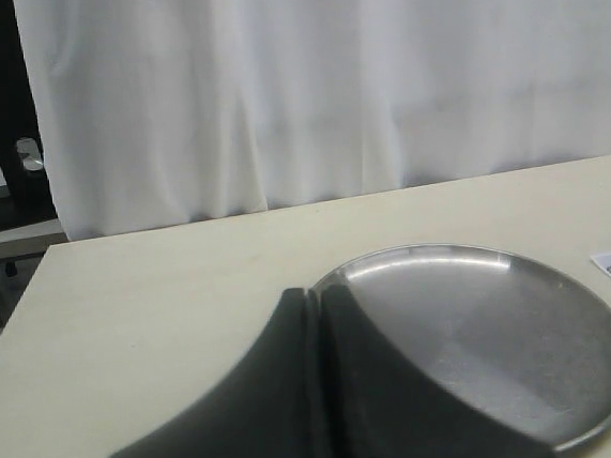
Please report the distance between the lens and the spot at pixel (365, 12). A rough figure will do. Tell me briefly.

60 cm from the camera.

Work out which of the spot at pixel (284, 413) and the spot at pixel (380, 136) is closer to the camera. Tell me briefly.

The spot at pixel (284, 413) is in front.

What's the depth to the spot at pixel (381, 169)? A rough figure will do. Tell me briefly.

It's 71 cm away.

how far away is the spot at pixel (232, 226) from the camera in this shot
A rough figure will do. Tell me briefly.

It's about 67 cm away.

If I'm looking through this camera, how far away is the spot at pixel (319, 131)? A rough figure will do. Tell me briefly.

Looks like 67 cm.

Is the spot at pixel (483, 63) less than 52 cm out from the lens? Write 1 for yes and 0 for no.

0

